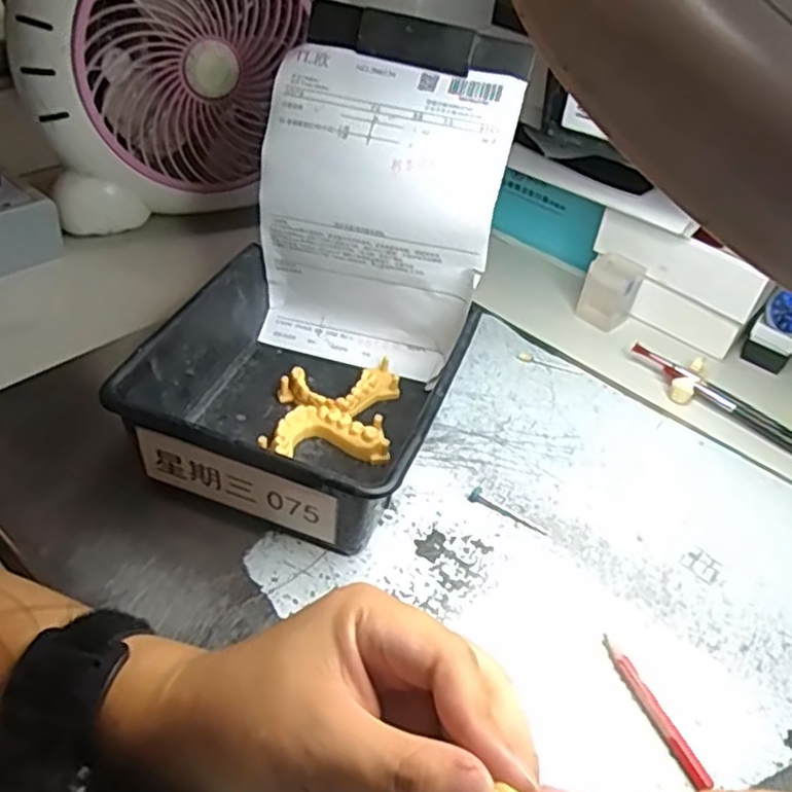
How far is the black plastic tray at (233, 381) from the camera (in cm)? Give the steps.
Edges: (111, 373), (401, 484)
Physical span ≈ 18.3 cm
Apparent span = √((401 - 111)² + (484 - 373)²) = 311 px
Focal length ≈ 730 px
Depth = focal length · physical span / apparent span = 730 · 18.3 / 311 = 43.0 cm
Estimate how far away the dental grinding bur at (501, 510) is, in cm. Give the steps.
Edges: (467, 496), (547, 533)
Physical span ≈ 5.1 cm
Apparent span = √((547 - 467)² + (533 - 496)²) = 88 px
Depth = focal length · physical span / apparent span = 730 · 5.1 / 88 = 42.3 cm
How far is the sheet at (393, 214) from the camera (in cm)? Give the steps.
Edges: (393, 61), (395, 374)
Physical span ≈ 20.3 cm
Apparent span = √((395 - 393)² + (374 - 61)²) = 313 px
Depth = focal length · physical span / apparent span = 730 · 20.3 / 313 = 47.3 cm
